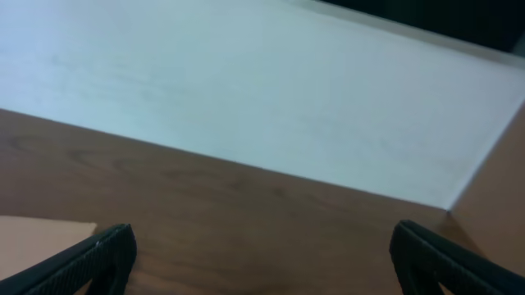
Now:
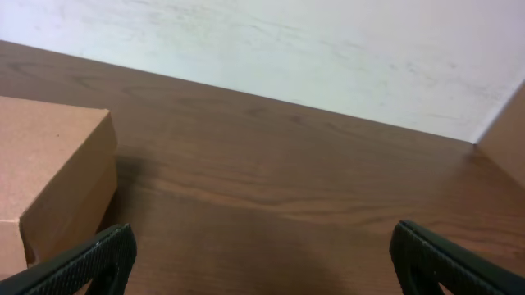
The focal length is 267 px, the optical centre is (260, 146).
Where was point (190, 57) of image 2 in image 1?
[180, 130]
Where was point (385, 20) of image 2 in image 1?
[359, 103]
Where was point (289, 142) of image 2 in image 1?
[269, 219]
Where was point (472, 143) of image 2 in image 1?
[446, 210]
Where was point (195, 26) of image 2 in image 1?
[186, 104]
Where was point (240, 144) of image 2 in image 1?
[221, 224]
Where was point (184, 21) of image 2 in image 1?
[175, 100]
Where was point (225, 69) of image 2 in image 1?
[212, 140]
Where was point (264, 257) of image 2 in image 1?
out of view
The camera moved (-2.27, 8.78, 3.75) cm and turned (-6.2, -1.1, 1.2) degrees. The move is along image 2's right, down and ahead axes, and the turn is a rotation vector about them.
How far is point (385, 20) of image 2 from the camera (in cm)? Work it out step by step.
Same point in image 1: (359, 103)
Lens distortion: small
Corrected for the turn = (359, 103) rotated by (6.2, 1.1, -1.2) degrees = (366, 70)
Parallax in y = 70 - 20 = 50 px
Pixels from centre = 70 - 146 = -76 px
Depth = (focal length · move down - pixels from centre · move ahead) / parallax = (267 · 8.78 - (-76) · 3.75) / 50 = (2344.26 - (-285)) / 50 = 2629.26 / 50 = 52.6 cm
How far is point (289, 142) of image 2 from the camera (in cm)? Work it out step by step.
Same point in image 1: (269, 219)
Lens distortion: small
Corrected for the turn = (269, 219) rotated by (6.2, 1.1, -1.2) degrees = (275, 189)
Parallax in y = 189 - 142 = 47 px
Pixels from centre = 189 - 146 = 43 px
Depth = (focal length · move down - pixels from centre · move ahead) / parallax = (267 · 8.78 - 43 · 3.75) / 47 = (2344.26 - 161.25) / 47 = 2183.01 / 47 = 46.4 cm
